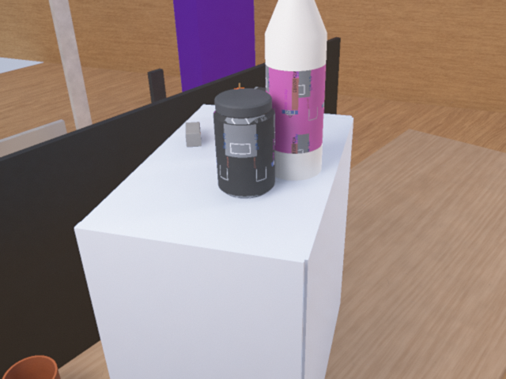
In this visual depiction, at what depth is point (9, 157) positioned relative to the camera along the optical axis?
3.598 feet

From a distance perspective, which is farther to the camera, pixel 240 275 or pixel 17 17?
pixel 17 17

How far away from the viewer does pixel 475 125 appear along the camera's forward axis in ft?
11.56

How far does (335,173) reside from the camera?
70.8cm

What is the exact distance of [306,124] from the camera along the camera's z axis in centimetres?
65.5

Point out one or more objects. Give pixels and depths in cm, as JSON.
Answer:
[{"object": "block", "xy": [193, 134], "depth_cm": 78.5}]

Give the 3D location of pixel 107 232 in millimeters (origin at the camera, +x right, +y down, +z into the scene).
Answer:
(-168, 50, 595)

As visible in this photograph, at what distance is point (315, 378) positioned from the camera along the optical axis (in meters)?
0.77

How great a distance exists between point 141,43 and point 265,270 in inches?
175.88

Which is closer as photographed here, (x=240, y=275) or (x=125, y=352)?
(x=240, y=275)

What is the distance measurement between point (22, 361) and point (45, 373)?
0.05 m

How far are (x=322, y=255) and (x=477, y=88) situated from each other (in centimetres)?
348.7

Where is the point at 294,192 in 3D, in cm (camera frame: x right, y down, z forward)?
(5.4, 0.4, 66.5)

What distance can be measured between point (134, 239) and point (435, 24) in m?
3.55

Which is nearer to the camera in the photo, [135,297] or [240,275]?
[240,275]

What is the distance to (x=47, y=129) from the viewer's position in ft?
9.92

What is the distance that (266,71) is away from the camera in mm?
647

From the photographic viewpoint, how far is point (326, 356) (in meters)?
0.92
